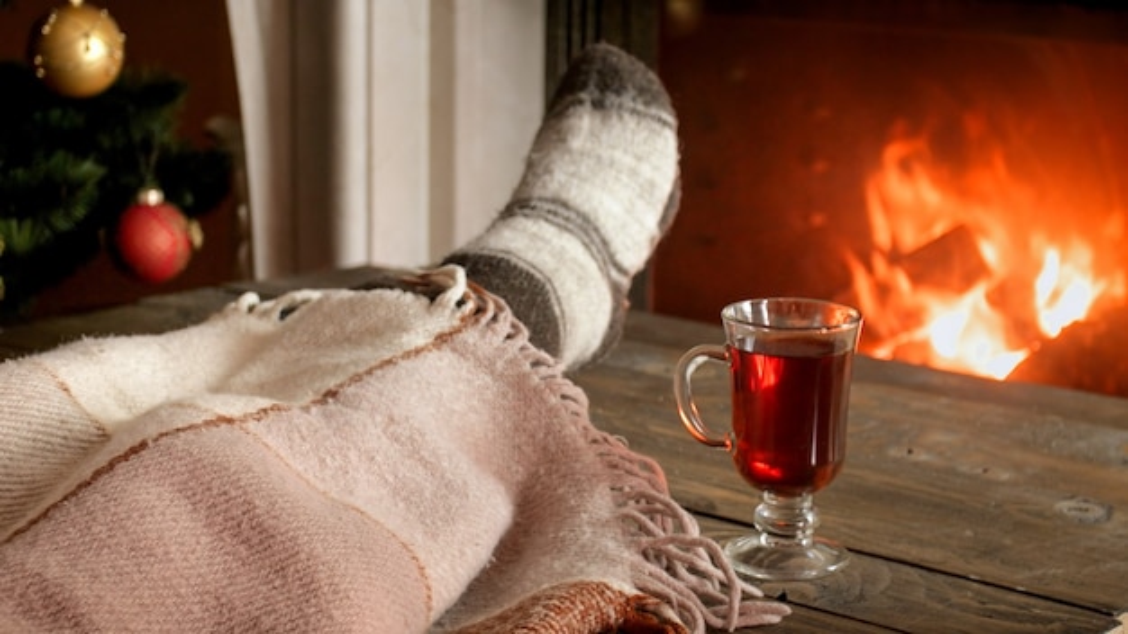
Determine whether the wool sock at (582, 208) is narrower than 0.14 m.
yes
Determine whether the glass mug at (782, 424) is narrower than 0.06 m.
no
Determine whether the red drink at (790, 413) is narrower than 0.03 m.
no
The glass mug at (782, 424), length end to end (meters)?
Somewhere around 0.14 m.
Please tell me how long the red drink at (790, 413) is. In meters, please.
0.08 m.
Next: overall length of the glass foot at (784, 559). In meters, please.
Maybe 0.06 m.
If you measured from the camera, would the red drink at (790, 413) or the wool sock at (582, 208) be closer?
The red drink.
